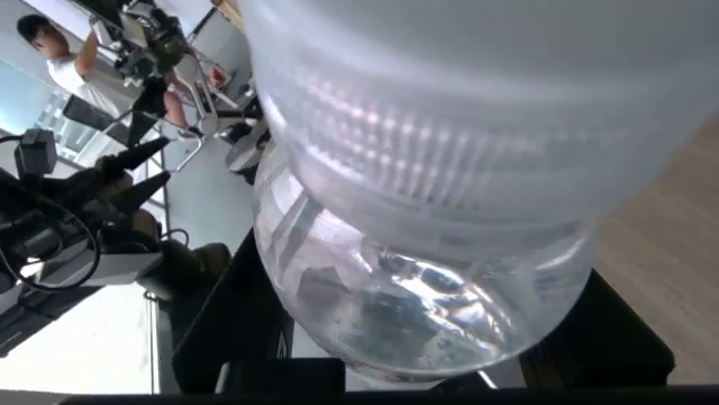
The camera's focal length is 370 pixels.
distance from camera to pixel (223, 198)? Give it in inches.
Approximately 94.4 inches.
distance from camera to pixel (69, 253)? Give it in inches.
Approximately 19.5 inches.
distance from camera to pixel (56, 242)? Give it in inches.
Approximately 19.1 inches.
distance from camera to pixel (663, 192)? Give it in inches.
Approximately 14.1 inches.
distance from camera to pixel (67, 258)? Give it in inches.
Approximately 19.6 inches.
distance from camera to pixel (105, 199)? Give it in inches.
Approximately 19.3 inches.
